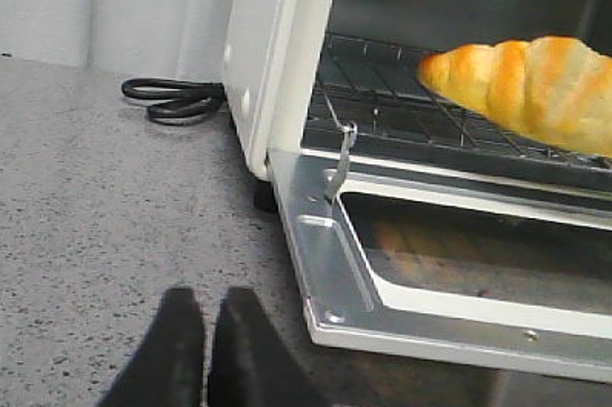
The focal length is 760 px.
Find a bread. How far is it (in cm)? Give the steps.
Pixel: (552, 89)
Opposite edges: (553, 145), (584, 45)
Size in pixels = √((584 - 553)² + (145 - 45)²) = 105 px
Actual size ≈ 5.4 cm
Depth = focal length · actual size / size in pixels = 760 · 5.4 / 105 = 39.1 cm
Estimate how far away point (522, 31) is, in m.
0.609
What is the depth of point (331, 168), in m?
0.401
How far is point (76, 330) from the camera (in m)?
0.297
